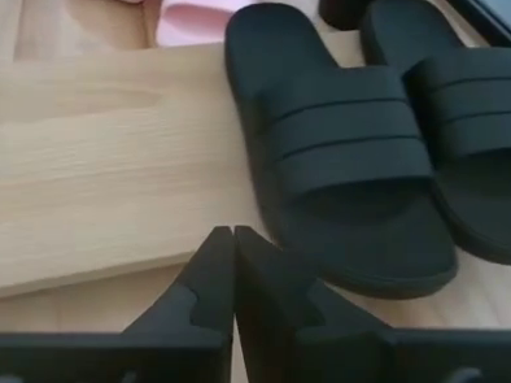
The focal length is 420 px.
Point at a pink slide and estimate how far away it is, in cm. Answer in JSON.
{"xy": [201, 0], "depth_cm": 40.3}
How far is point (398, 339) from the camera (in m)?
0.036
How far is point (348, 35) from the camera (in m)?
0.379
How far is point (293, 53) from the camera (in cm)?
31.9
